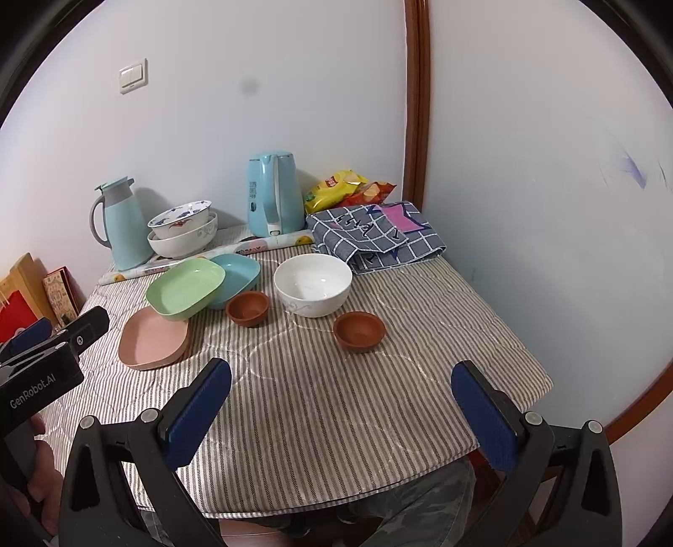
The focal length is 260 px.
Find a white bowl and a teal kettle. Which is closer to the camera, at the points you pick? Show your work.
White bowl: pixel (311, 283), depth ≈ 44.4 cm
Teal kettle: pixel (274, 192), depth ≈ 49.6 cm
Compare the depths: 44.4 < 49.6
Answer: white bowl
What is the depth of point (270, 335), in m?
0.38
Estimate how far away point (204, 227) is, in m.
0.52
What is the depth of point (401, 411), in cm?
28.3
